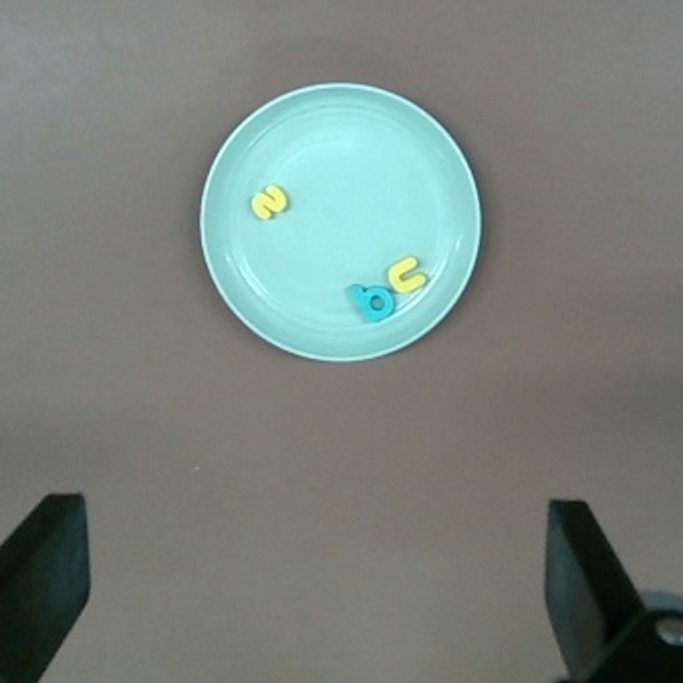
Input: Edge to edge, how wide is the blue plate at [373, 178] in cm?
Output: approx. 19.9 cm
